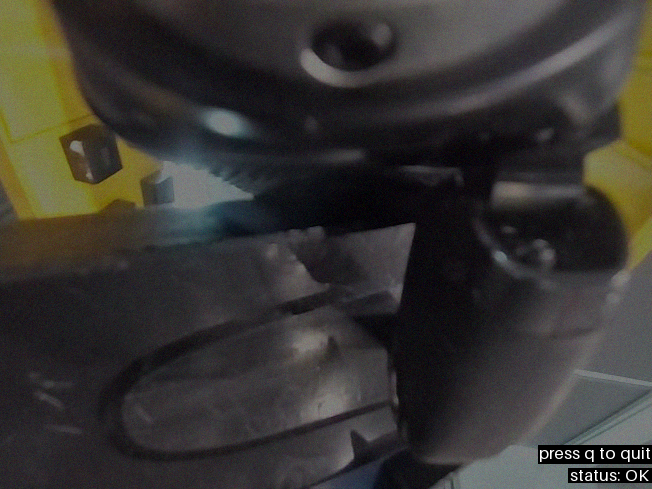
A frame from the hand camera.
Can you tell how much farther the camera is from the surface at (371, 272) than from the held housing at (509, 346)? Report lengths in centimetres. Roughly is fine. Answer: My estimate is 2 cm.
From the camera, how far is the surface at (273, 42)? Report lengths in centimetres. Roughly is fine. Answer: About 4 cm from the camera.
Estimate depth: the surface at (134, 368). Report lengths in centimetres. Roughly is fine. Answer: Close to 6 cm.
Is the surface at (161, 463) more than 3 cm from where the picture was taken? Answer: yes
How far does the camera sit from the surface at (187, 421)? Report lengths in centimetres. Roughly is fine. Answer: The camera is 7 cm from the surface at (187, 421).
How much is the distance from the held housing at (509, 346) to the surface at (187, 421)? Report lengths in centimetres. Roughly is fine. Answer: roughly 7 cm
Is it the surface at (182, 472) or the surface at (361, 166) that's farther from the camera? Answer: The surface at (182, 472) is further away.
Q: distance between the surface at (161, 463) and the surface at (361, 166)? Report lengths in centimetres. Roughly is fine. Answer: Approximately 8 cm.
